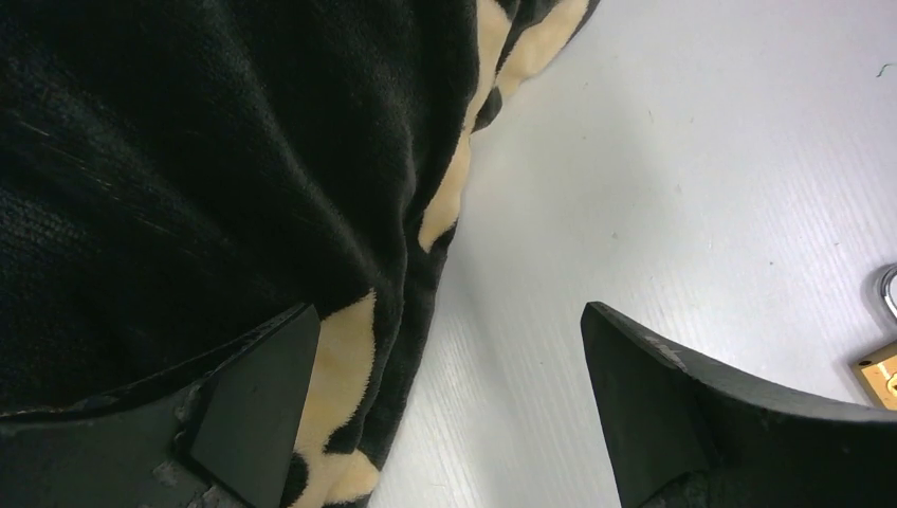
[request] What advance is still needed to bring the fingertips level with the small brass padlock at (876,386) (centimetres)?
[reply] 1.2
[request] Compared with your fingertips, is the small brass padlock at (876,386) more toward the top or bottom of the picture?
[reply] bottom
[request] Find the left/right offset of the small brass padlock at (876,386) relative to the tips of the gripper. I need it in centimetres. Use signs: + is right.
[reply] +21.4
